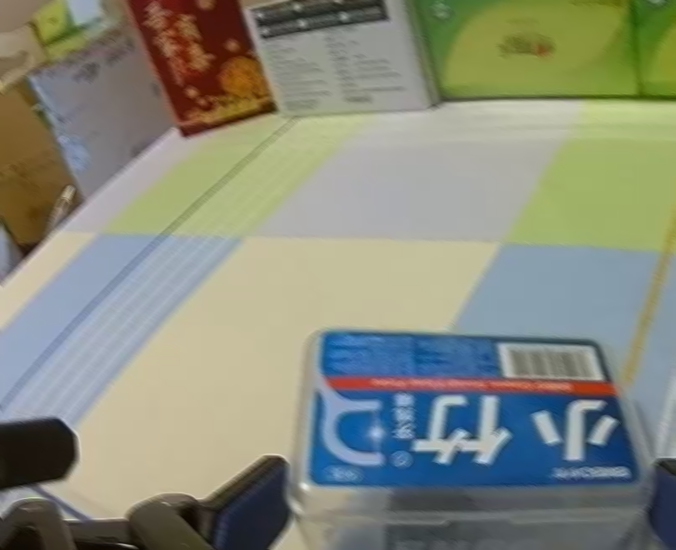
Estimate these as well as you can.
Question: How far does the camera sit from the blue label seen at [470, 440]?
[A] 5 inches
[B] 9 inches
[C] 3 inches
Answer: [A]

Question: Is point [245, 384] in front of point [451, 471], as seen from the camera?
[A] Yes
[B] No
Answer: [B]

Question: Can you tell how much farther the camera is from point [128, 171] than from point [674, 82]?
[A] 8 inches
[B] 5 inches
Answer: [A]

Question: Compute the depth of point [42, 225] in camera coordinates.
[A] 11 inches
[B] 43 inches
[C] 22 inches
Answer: [B]

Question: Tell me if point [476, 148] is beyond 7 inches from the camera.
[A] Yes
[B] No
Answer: [A]

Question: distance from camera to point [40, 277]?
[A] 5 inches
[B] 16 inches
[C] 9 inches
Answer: [B]

